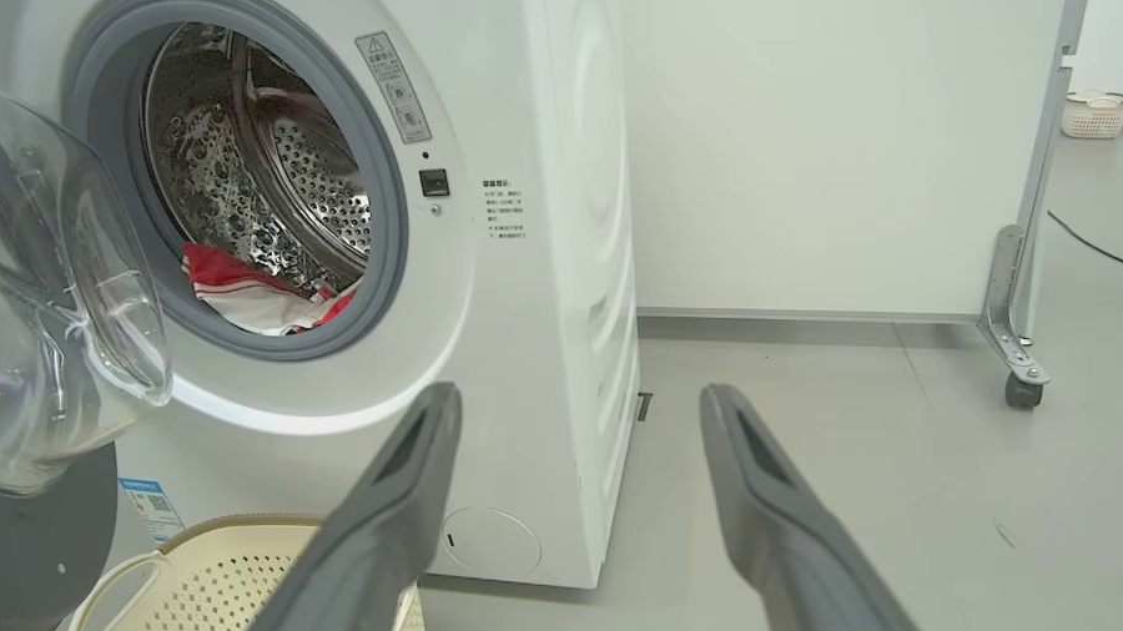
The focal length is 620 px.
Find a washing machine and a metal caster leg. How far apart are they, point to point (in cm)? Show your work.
Washing machine: at (326, 67), depth ≈ 42.3 cm
Metal caster leg: at (1025, 385), depth ≈ 79.9 cm
Offset in the image plane ≈ 81.7 cm
Depth offset = 79.9 - 42.3 = 37.6 cm
Distance = √(offset in the image plane² + depth offset²) = √(81.7² + 37.6²) = 89.9 cm
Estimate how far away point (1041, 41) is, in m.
0.74
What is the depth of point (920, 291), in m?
0.93
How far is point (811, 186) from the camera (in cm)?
89.2
